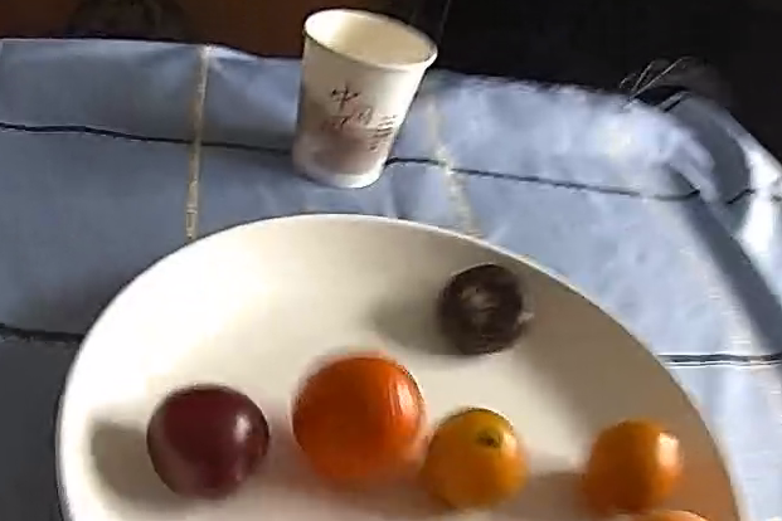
For someone opposite the camera, to bring the dark fruit at (208, 434) closer to the paper cup, should I say move it to your left or right?
A) right
B) left
B)
From the camera's view, can you rule out the paper cup being to the left of the dark fruit at (208, 434)?
A) no
B) yes
B)
In a nearest-first ordering of the paper cup and the dark fruit at (208, 434) by distance from the camera, would placing the dark fruit at (208, 434) first be wrong or correct?
A) correct
B) wrong
A)
